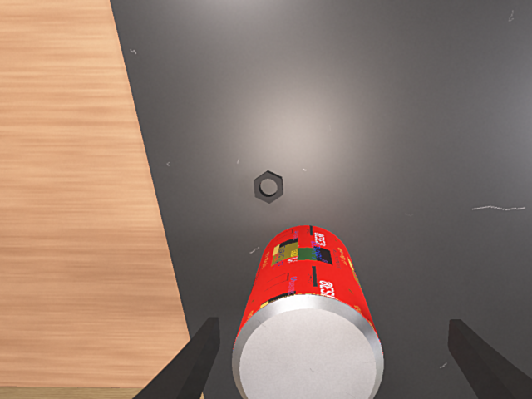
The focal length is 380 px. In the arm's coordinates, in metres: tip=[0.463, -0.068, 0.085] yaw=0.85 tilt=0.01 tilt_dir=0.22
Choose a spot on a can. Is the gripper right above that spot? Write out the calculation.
Can: pixel (307, 324)
Where the gripper would land: (331, 323)
Gap right in the picture: about -0.010 m
Gap up in the picture: about -0.001 m
Picture right, in the arm's axes = (cos(yaw), sin(yaw)) = (cos(0.85), sin(0.85)) = (0.660, 0.751)
Picture up, in the arm's axes = (-sin(yaw), cos(yaw)) = (-0.751, 0.660)
Move = gap right * picture right + gap up * picture up = -0.010 * (0.660, 0.751) + (-0.001) * (-0.751, 0.660) = (-0.006, -0.008) m
New position = tip + move = (0.463, -0.068) + (-0.006, -0.008) = (0.457, -0.076) m
Distance to move = sqrt((-0.006)^2 + (-0.008)^2) = 0.010 m
Lined up (within 0.02 m)? 0.010 < 0.02, so yes
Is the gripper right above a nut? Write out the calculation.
Nut: pixel (263, 194)
Where the gripper would land: (331, 323)
Gap right in the picture: about -0.040 m
Gap up in the picture: about 0.033 m
Picture right, in the arm's axes = (cos(yaw), sin(yaw)) = (cos(0.85), sin(0.85)) = (0.660, 0.751)
Picture up, in the arm's axes = (-sin(yaw), cos(yaw)) = (-0.751, 0.660)
Move = gap right * picture right + gap up * picture up = -0.040 * (0.660, 0.751) + 0.033 * (-0.751, 0.660) = (-0.051, -0.008) m
New position = tip + move = (0.463, -0.068) + (-0.051, -0.008) = (0.412, -0.076) m
Distance to move = sqrt((-0.051)^2 + (-0.008)^2) = 0.052 m
Lined up (within 0.02 m)? 0.052 >= 0.02, so no
